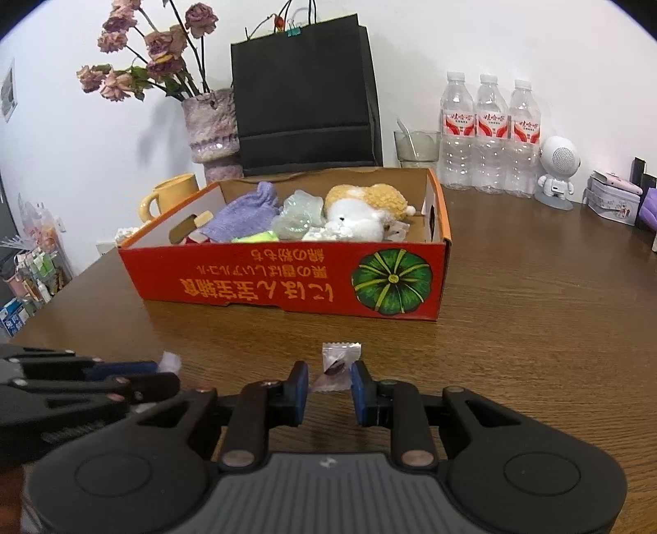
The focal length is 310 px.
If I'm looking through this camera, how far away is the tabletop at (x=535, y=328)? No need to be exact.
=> About 21 centimeters.
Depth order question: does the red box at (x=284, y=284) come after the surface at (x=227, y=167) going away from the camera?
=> Nope
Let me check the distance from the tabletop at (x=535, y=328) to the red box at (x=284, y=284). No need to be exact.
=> My estimate is 22 centimeters.
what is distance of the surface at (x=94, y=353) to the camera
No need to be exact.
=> 25 centimeters from the camera.
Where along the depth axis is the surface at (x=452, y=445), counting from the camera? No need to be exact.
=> 7 centimeters, roughly.
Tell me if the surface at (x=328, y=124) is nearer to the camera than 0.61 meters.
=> Yep
